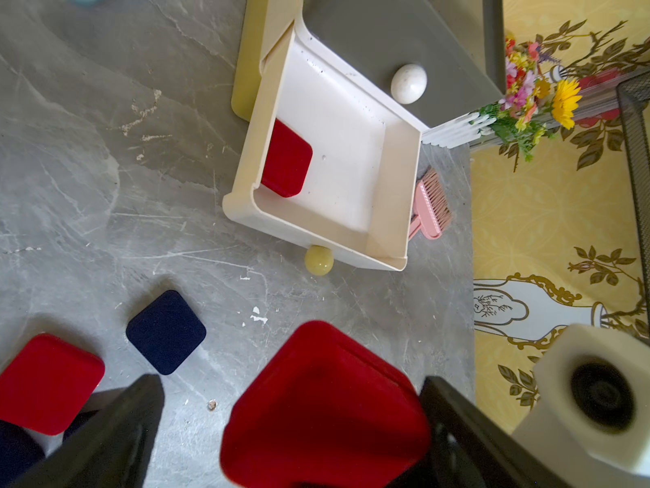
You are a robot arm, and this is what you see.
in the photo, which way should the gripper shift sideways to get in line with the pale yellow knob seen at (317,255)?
Right.
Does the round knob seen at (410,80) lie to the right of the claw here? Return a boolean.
True
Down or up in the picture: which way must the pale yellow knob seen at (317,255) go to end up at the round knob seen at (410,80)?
Up.
